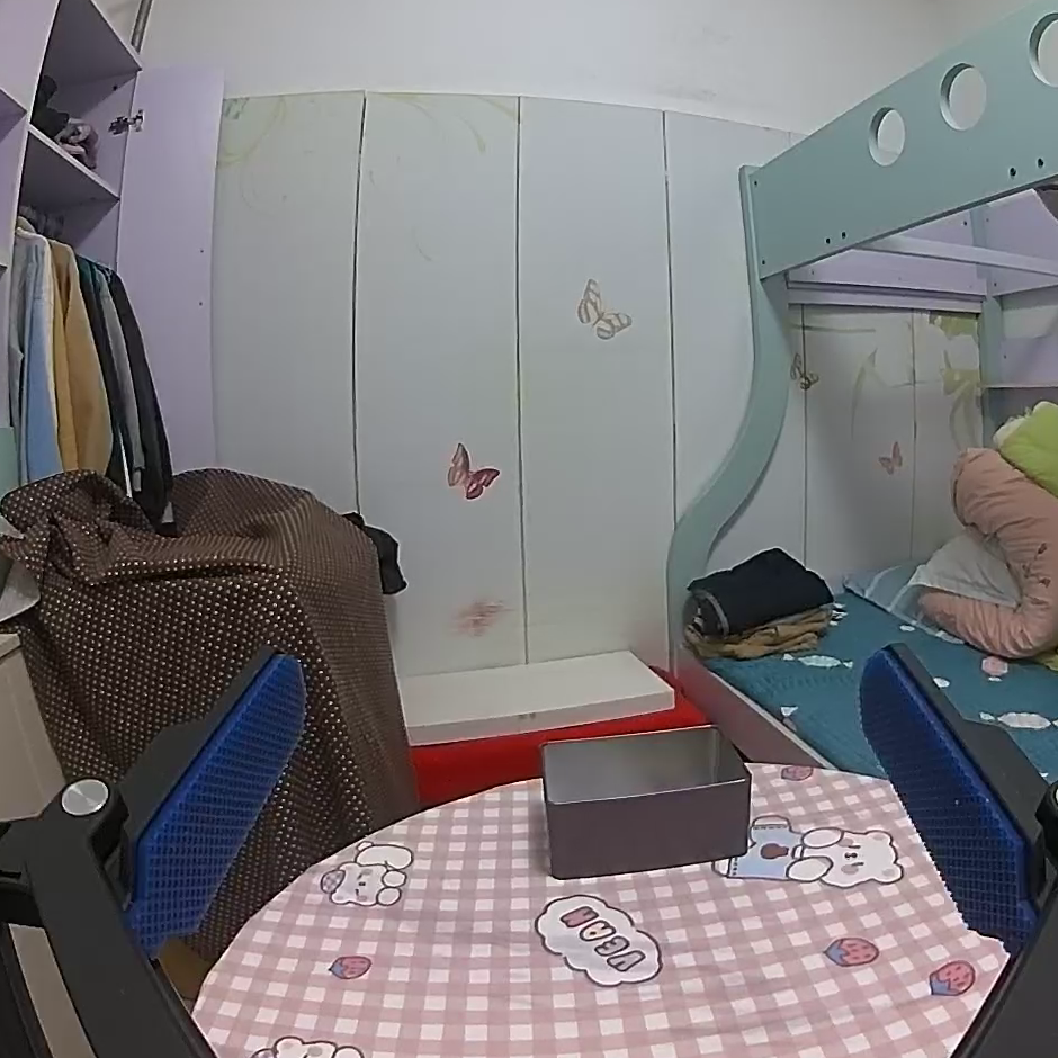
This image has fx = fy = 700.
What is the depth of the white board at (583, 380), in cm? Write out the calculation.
True size: about 39.8 cm
Edges: (520, 382), (671, 379)
Size in pixels = sqrt((671 - 520)^2 + (382 - 379)^2) = 151 px
Distance = focal length * true size / size in pixels = 700 * 39.8 / 151 = 184.5 cm
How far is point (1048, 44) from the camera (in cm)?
85.9
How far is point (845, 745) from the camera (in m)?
1.12
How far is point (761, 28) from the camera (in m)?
1.89
